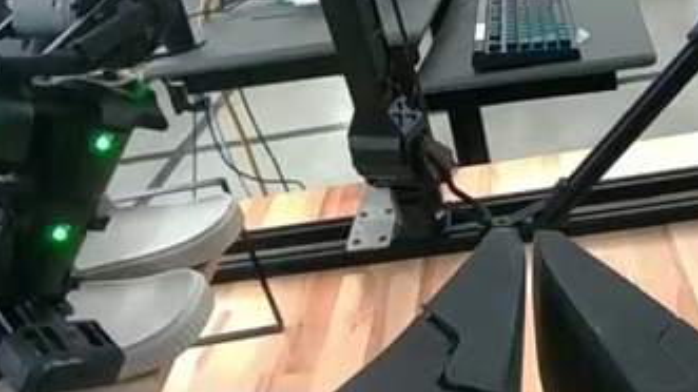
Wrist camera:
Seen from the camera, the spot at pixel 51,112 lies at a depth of 15.3 inches.
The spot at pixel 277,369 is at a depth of 26.9 inches.
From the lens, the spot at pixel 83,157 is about 15.9 inches away.
